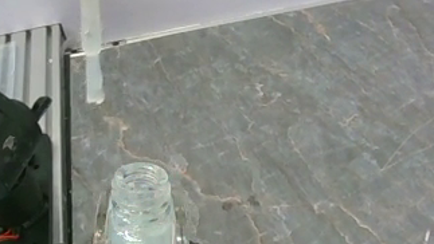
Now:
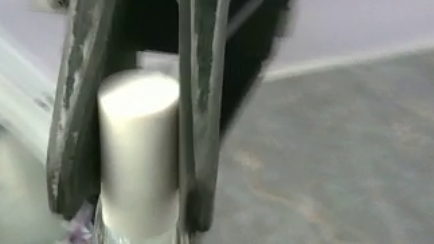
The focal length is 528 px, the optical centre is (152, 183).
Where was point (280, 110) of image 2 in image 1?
[145, 73]
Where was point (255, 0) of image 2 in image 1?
moved
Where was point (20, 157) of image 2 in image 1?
out of view
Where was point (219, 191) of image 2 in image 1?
[91, 155]
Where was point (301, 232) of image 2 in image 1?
[172, 189]
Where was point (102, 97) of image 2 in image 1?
moved
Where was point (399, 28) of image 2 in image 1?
out of view
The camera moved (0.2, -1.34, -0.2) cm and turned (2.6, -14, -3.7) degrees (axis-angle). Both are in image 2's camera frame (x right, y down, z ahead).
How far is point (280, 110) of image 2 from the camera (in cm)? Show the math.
Same point in image 1: (145, 73)
Lens distortion: small
Without the rotation = (145, 73) rotated by (-2.6, 14, 3.7) degrees = (282, 99)
Disparity in y = 99 − 110 = -11 px
Pixels from centre = 99 − 183 = -84 px
Depth = (focal length × move down − pixels from centre × move ahead) ÷ disparity = (528 × (-1.34) − (-84) × (-0.2)) ÷ (-11) = (-707.52 − 16.8) ÷ (-11) = -724.32 ÷ (-11) = 65.8 cm
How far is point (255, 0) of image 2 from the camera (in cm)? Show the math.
Same point in image 1: it moved, so can't triangulate
Estimated depth ≈ 13.3 cm
